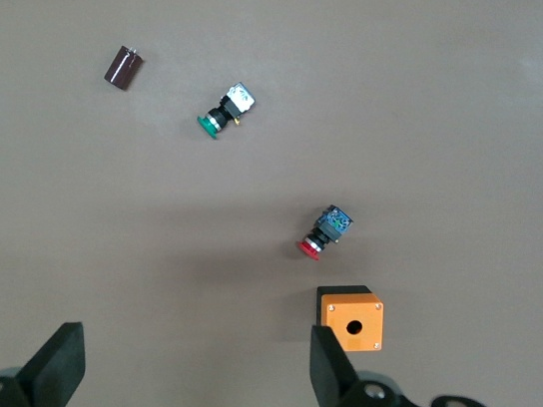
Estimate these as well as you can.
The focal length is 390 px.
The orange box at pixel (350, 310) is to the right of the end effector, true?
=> Yep
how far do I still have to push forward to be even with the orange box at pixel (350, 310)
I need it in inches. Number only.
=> 13.6
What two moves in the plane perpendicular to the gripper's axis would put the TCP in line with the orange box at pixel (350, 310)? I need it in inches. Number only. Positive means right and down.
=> 7.3, 5.6
